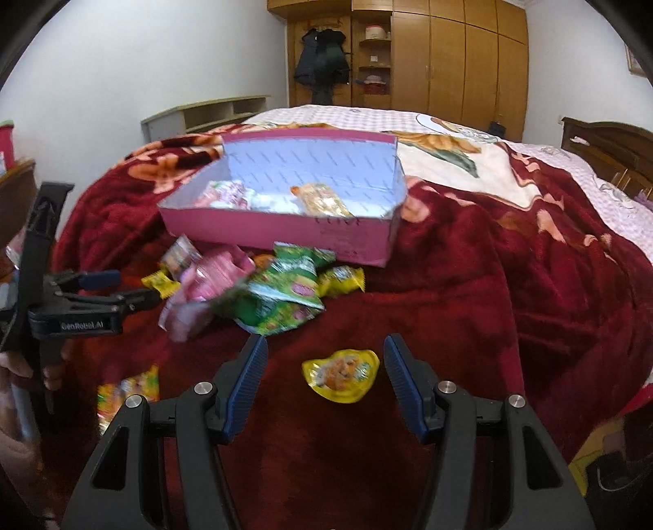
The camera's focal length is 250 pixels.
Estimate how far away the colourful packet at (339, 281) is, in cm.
21.4
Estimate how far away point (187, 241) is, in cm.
25.3
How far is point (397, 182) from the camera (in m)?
0.293
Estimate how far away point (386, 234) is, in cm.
20.8
